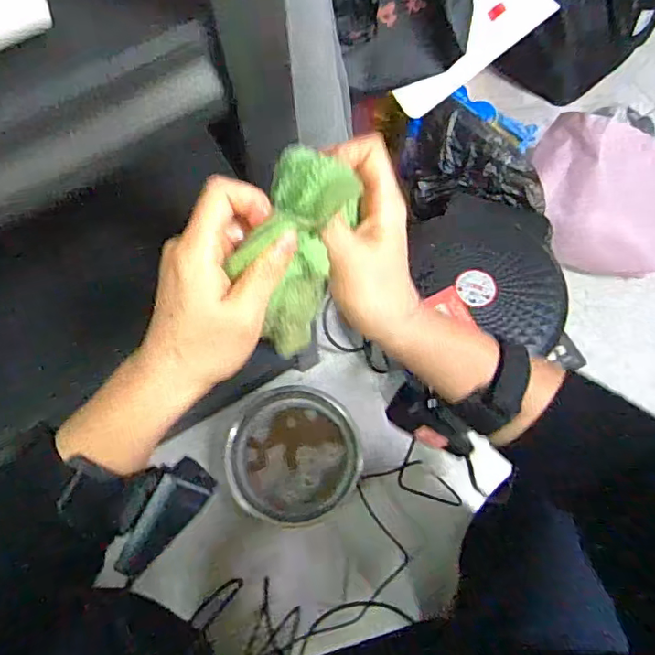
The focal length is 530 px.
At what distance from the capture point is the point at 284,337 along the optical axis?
321 millimetres

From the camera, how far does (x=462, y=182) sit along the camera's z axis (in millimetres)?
901

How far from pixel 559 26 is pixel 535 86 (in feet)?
0.378

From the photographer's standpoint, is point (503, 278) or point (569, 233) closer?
point (503, 278)

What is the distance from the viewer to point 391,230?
1.065 ft

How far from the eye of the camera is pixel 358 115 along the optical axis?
961mm

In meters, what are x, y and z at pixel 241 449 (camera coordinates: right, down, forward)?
(-0.139, 0.199, 0.859)

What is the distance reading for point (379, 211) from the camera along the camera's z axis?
318mm

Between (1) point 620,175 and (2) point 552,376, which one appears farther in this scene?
(1) point 620,175

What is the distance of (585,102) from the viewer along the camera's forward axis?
1096mm

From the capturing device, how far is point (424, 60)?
0.757 meters

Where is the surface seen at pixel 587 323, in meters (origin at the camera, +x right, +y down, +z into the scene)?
(0.499, -0.008, 1.011)

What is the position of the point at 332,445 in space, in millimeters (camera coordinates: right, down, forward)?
(8, 196, 873)

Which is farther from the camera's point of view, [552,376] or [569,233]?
[569,233]

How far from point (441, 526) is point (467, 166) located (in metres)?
0.603

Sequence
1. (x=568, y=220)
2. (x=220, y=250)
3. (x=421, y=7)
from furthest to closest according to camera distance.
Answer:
(x=568, y=220) > (x=421, y=7) > (x=220, y=250)

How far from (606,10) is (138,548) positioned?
1172 mm

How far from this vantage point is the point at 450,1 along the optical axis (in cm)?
69.8

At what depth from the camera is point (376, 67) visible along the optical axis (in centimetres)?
77.0

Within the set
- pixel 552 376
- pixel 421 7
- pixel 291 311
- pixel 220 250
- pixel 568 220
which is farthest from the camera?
pixel 568 220

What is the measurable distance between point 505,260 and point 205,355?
0.694 meters

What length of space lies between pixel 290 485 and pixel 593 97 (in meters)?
0.982

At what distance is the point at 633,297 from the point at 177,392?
0.964 meters
